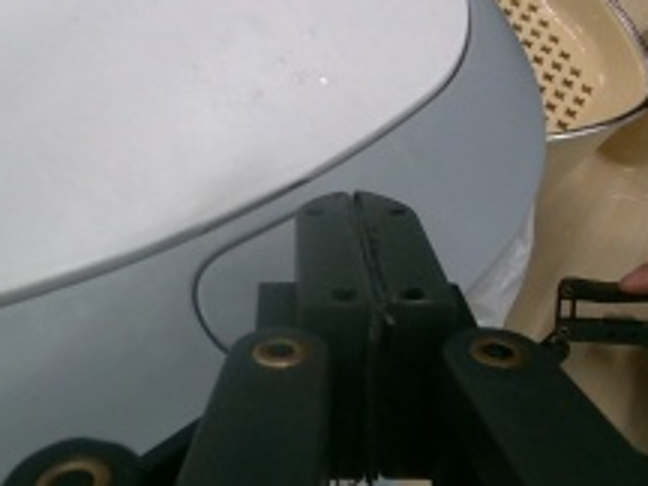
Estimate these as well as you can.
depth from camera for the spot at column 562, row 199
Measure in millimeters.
Depth: 457 mm.

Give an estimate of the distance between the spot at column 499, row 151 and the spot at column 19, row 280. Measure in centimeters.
Around 10.3 cm.

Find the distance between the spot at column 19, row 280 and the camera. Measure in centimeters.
Around 11.1 cm.

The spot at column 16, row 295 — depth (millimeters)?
It's about 110 mm away.

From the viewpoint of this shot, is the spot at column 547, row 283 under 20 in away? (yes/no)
Yes

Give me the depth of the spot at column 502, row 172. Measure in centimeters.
About 14.6 cm.

